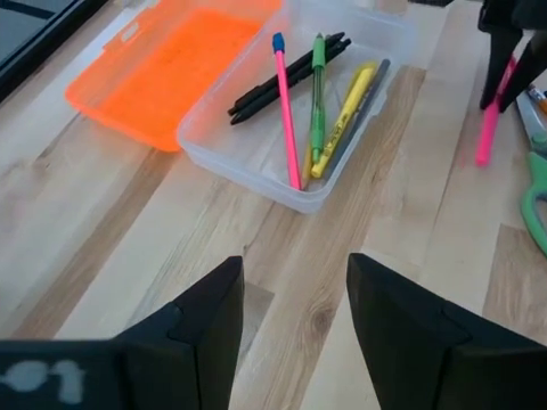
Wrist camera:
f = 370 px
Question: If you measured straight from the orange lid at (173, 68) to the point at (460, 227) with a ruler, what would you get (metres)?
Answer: They're about 0.311 m apart.

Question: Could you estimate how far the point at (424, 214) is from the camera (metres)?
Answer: Around 0.283 m.

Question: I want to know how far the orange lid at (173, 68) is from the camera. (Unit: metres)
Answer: The depth is 0.386 m.

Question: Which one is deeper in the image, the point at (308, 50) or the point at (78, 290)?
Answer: Farther: the point at (308, 50)

